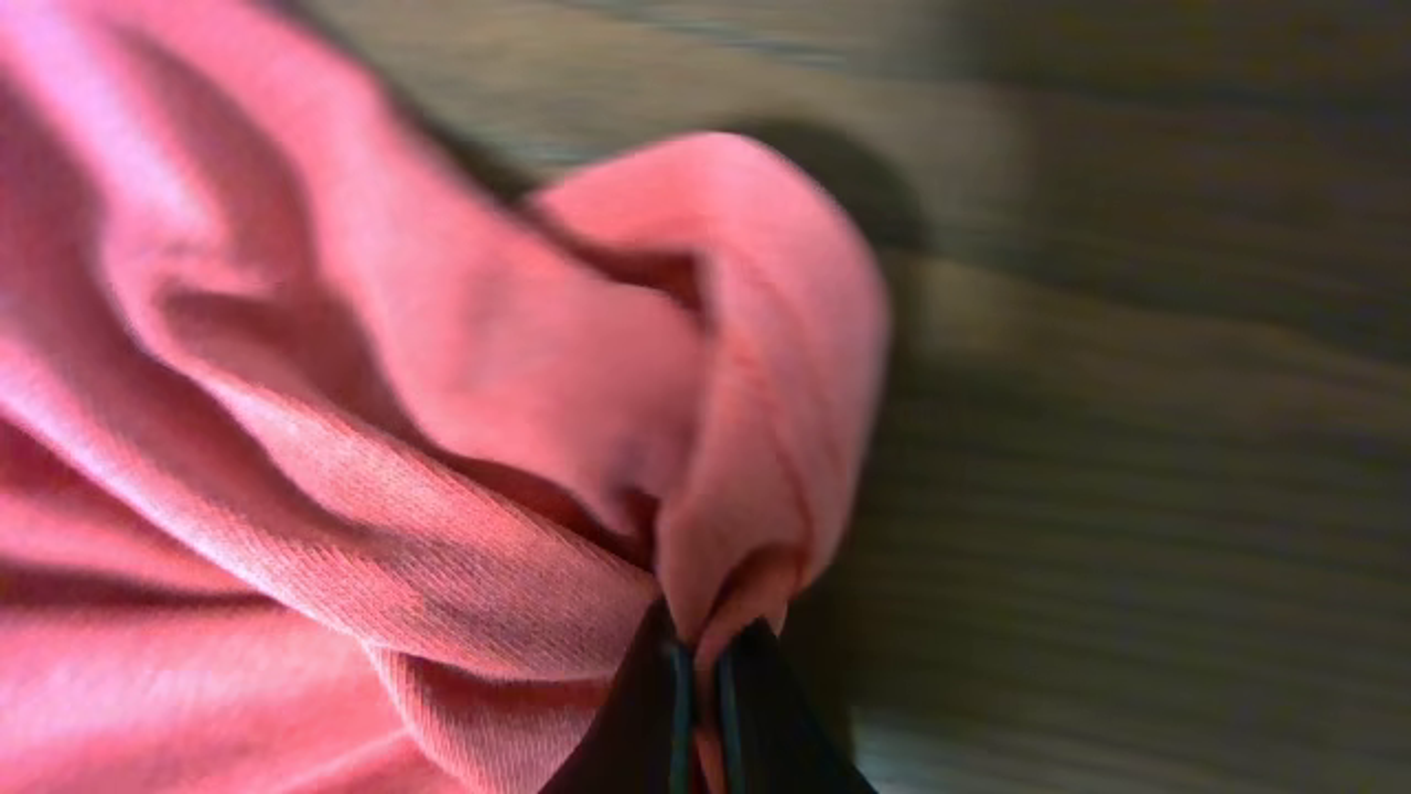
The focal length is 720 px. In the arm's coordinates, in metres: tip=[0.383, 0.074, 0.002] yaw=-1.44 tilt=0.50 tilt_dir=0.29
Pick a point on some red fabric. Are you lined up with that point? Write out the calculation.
Red fabric: at (408, 422)
Going straight down, the gripper lands at: (704, 634)
Gap right in the picture ≈ -0.044 m
Gap up in the picture ≈ 0.031 m
Picture right, in the arm's axes = (cos(yaw), sin(yaw)) = (cos(-1.44), sin(-1.44)) = (0.130, -0.991)
Picture up, in the arm's axes = (-sin(yaw), cos(yaw)) = (0.991, 0.130)
Move = gap right × picture right + gap up × picture up = -0.044 × (0.130, -0.991) + 0.031 × (0.991, 0.130) = (0.025, 0.048) m
New position = tip + move = (0.383, 0.074) + (0.025, 0.048) = (0.408, 0.122) m
Length of the move = √(0.025² + 0.048²) = 0.054 m
Lined up (within 0.02 m)? 0.054 ≥ 0.02, so no
